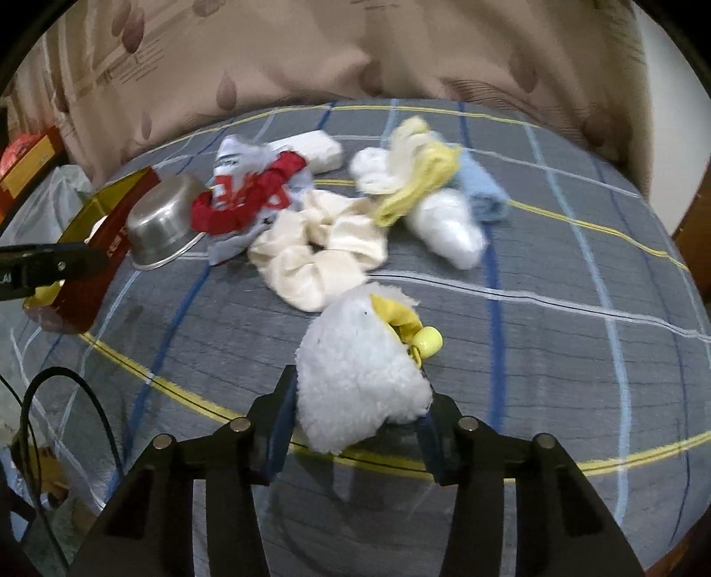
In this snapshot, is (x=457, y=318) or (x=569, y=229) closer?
(x=457, y=318)

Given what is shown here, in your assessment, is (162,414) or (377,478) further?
(162,414)

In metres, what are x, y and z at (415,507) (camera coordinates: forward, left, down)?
(0.096, -0.028, 0.094)

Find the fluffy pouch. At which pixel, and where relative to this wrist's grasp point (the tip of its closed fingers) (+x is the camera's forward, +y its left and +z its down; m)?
(360, 377), offset (-0.050, -0.001, -0.014)

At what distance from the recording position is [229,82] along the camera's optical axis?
36.8 cm

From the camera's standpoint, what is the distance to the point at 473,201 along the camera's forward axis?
6.86 inches

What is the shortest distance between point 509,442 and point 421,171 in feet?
0.478

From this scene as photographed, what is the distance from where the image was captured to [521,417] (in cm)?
11.4

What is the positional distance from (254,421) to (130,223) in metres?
0.258

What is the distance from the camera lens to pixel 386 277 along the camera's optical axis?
17.3cm

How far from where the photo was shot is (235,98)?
1.318ft

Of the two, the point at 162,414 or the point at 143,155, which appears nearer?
the point at 162,414

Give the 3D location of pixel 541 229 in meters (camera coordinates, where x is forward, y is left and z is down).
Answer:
(0.192, -0.164, -0.062)

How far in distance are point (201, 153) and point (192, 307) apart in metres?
0.345

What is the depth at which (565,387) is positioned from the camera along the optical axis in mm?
118

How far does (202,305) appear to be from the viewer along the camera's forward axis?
0.174m

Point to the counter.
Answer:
[556, 355]

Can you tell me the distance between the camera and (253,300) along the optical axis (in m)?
0.173

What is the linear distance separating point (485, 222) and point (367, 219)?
104 millimetres
